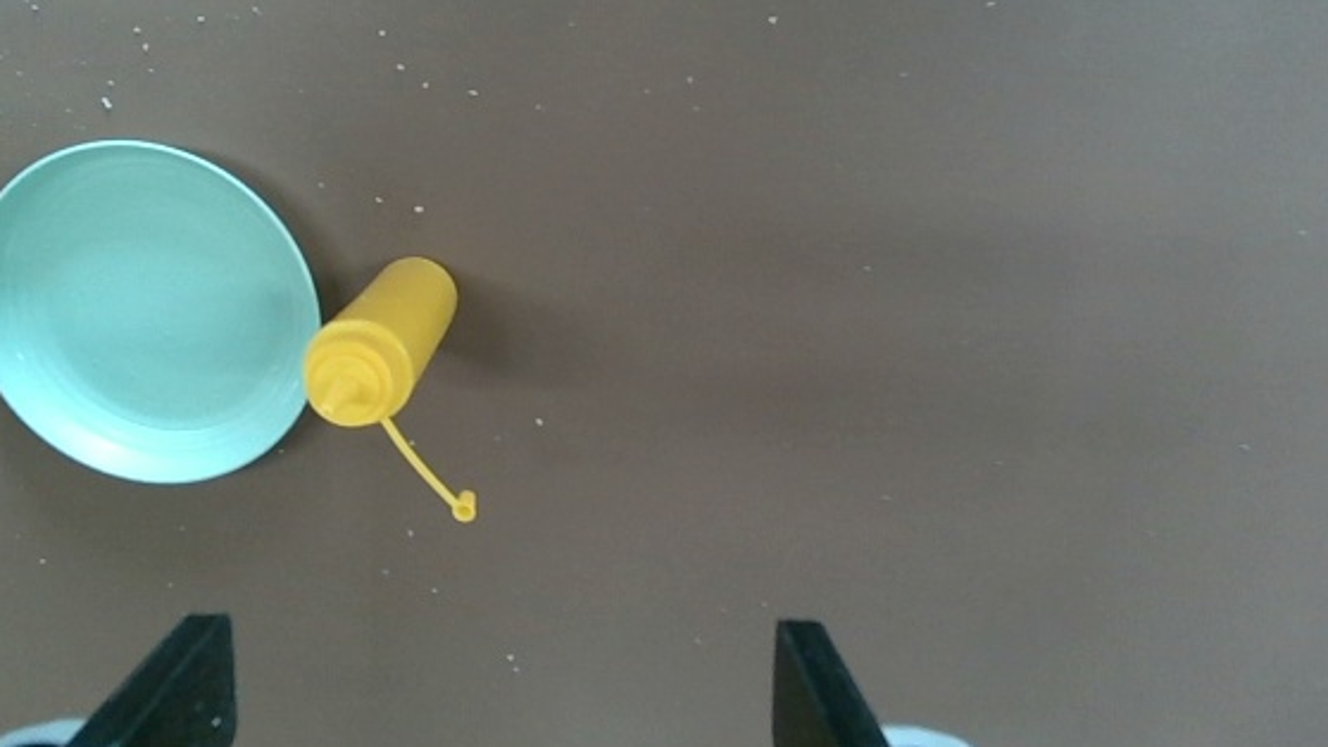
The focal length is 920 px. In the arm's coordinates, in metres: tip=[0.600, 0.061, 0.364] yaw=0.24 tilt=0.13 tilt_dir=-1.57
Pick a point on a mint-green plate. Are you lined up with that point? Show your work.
Mint-green plate: pixel (143, 308)
Where the gripper would land: (568, 255)
Offset right in the image ≈ -0.245 m
Offset up in the image ≈ -0.028 m
Image right, in the arm's axes = (cos(yaw), sin(yaw)) = (cos(0.24), sin(0.24)) = (0.971, 0.238)
Image up, in the arm's axes = (-sin(yaw), cos(yaw)) = (-0.238, 0.971)
Move = offset right * image right + offset up * image up = -0.245 * (0.971, 0.238) + (-0.028) * (-0.238, 0.971) = (-0.231, -0.085) m
New position = tip + move = (0.600, 0.061) + (-0.231, -0.085) = (0.369, -0.024) m
Distance to move = sqrt((-0.231)^2 + (-0.085)^2) = 0.246 m
Lined up (within 0.02 m)? 0.246 >= 0.02, so no
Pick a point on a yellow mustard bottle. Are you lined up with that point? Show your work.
Yellow mustard bottle: pixel (370, 355)
Where the gripper would land: (568, 255)
Offset right in the image ≈ -0.079 m
Offset up in the image ≈ -0.014 m
Image right, in the arm's axes = (cos(yaw), sin(yaw)) = (cos(0.24), sin(0.24)) = (0.971, 0.238)
Image up, in the arm's axes = (-sin(yaw), cos(yaw)) = (-0.238, 0.971)
Move = offset right * image right + offset up * image up = -0.079 * (0.971, 0.238) + (-0.014) * (-0.238, 0.971) = (-0.073, -0.032) m
New position = tip + move = (0.600, 0.061) + (-0.073, -0.032) = (0.527, 0.029) m
Distance to move = sqrt((-0.073)^2 + (-0.032)^2) = 0.080 m
Lined up (within 0.02 m)? 0.080 >= 0.02, so no
